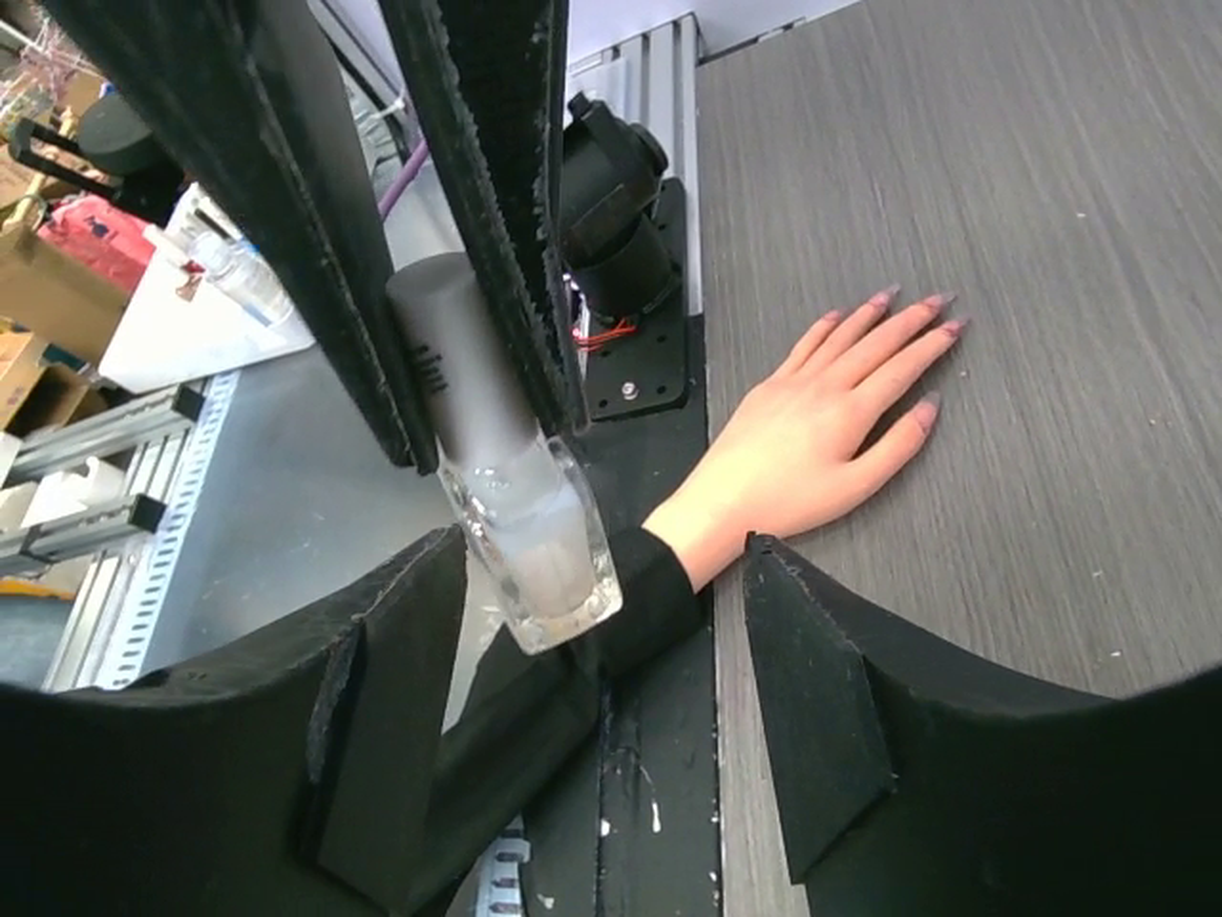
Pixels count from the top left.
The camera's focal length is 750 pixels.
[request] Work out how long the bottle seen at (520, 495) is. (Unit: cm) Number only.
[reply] 6.7
